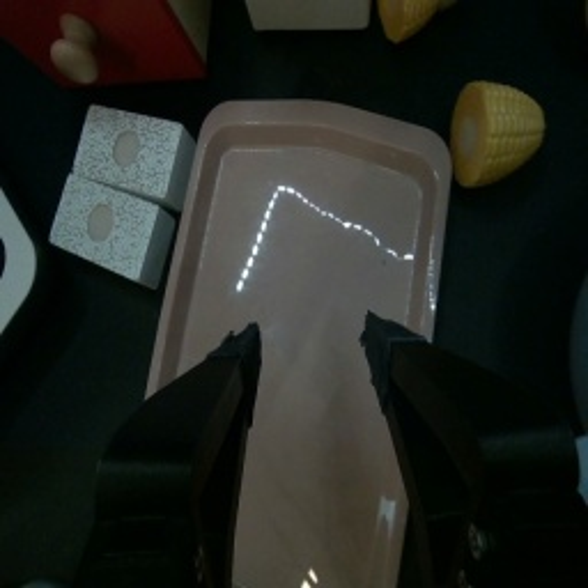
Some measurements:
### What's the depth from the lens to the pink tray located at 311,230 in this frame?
22.8 cm

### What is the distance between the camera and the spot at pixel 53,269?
27.0 cm

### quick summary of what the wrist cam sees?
An open black gripper over a shiny pink tray on a dark surface, with speckled white blocks, toy corn pieces and a red box-like object around it.

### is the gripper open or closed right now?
open

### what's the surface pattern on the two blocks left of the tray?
dark speckles on white

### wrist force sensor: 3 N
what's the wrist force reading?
The wrist force sensor reads 3 N.

